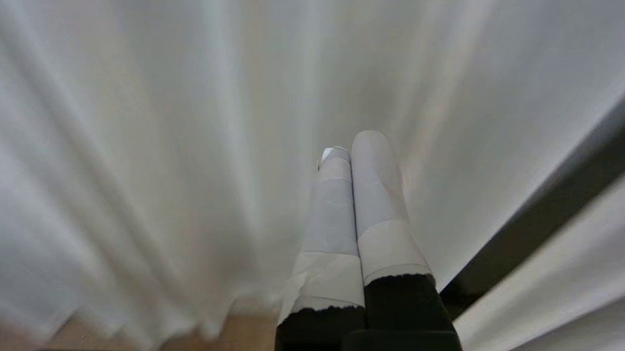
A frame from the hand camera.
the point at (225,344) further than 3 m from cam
No
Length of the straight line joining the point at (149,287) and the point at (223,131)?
0.517 m
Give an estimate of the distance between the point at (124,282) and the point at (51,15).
0.548 m
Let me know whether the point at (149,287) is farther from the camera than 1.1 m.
No
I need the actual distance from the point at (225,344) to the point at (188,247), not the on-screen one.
0.498 m
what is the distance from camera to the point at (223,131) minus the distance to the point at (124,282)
-0.244 m
